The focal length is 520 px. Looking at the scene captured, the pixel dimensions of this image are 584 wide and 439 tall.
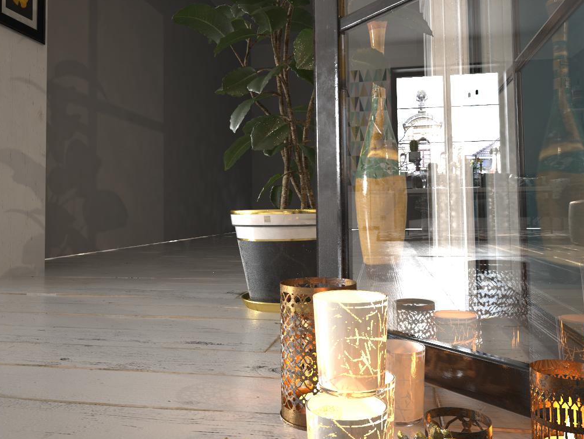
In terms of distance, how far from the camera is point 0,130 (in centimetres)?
238

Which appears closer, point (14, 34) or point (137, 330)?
point (137, 330)

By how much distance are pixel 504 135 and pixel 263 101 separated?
7.75m

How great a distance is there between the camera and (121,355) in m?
1.07

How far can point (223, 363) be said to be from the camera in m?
1.01

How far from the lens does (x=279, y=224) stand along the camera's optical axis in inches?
57.1

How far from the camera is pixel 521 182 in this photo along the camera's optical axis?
2.31 ft

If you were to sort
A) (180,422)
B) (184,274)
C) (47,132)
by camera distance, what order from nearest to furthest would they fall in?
1. (180,422)
2. (184,274)
3. (47,132)

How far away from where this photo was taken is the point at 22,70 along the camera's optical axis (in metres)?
2.51

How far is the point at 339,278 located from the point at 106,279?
1.75 metres

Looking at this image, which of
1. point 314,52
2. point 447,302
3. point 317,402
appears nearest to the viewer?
point 317,402

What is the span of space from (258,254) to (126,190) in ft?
10.5

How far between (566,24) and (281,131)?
0.92m

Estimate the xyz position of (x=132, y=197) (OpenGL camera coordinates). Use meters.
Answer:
(-1.39, 0.19, -4.48)

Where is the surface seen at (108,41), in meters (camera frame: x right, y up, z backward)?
(-1.48, 1.44, -4.07)

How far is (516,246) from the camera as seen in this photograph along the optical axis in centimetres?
72

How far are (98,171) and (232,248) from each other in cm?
119

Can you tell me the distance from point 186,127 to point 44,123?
9.90 ft

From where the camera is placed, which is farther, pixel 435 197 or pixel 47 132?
pixel 47 132

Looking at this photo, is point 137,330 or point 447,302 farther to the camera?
point 137,330

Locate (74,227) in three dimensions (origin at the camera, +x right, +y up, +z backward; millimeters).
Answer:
(-1546, -52, -3678)

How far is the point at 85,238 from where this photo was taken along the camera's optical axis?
3807 mm

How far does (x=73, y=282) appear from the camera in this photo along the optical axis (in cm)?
221
